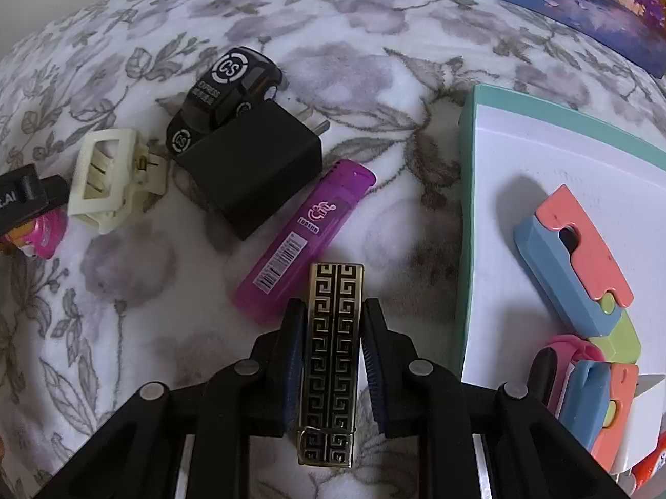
[request] Does the translucent purple plastic lighter near (306,232) have a width below 0.034 metres? Reply YES or NO.
[reply] YES
[request] As seen in the frame, should the translucent purple plastic lighter near (306,232) be carried up or down to reach the black-and-gold key-patterned metal lighter near (331,356)?
[reply] down
